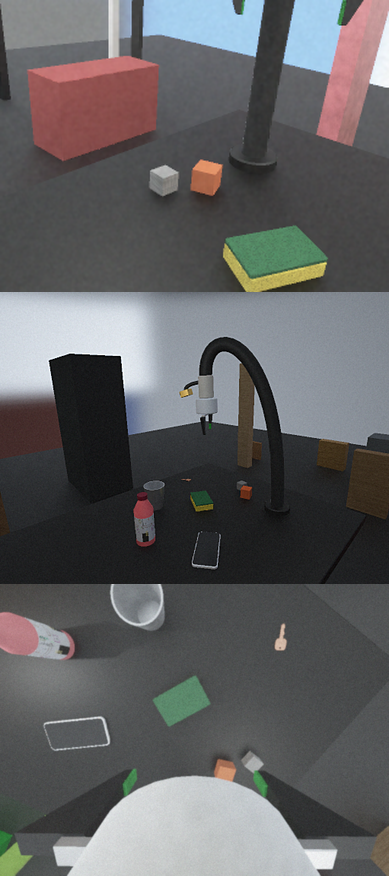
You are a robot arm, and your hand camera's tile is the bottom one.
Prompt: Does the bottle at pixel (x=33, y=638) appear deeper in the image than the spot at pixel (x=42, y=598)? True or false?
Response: False.

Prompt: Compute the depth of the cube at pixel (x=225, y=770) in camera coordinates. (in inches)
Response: 16.7in.

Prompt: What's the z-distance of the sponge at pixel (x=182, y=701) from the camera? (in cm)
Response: 39.0cm.

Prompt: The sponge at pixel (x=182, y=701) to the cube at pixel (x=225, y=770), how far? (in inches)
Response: 7.3in.

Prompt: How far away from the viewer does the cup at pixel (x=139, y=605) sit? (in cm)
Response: 35.9cm.

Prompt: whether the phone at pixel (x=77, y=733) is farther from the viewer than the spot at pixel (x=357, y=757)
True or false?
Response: False.

